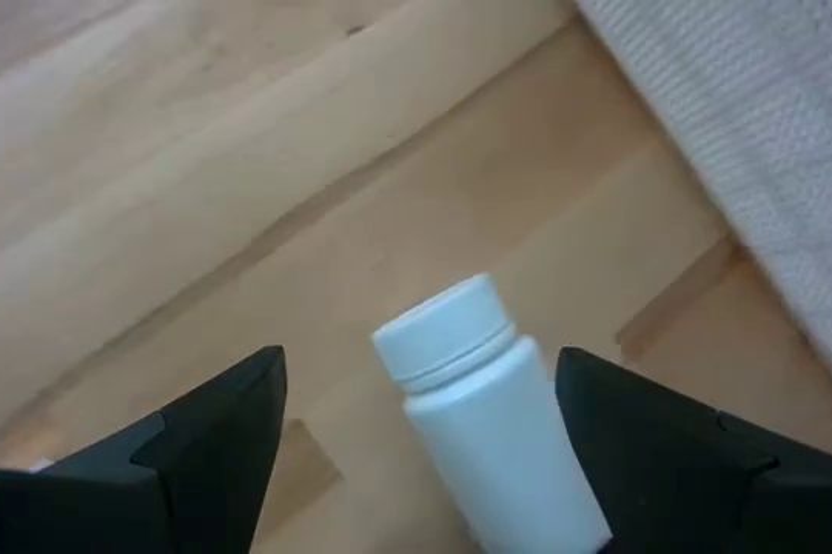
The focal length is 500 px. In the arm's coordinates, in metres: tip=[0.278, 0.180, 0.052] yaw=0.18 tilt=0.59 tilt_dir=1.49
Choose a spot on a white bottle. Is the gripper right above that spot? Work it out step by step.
White bottle: at (489, 423)
Spot straight below the gripper: (386, 375)
Offset right in the image: about 0.020 m
Offset up in the image: about -0.013 m
Image right, in the arm's axes = (cos(yaw), sin(yaw)) = (cos(0.18), sin(0.18)) = (0.984, 0.179)
Image up, in the arm's axes = (-sin(yaw), cos(yaw)) = (-0.179, 0.984)
Move = offset right * image right + offset up * image up = 0.020 * (0.984, 0.179) + (-0.013) * (-0.179, 0.984) = (0.022, -0.009) m
Goal = tip + move = (0.278, 0.180) + (0.022, -0.009) = (0.300, 0.171) m
Distance to move = sqrt(0.022^2 + (-0.009)^2) = 0.024 m
Lined up (within 0.02 m)? 0.024 >= 0.02, so no
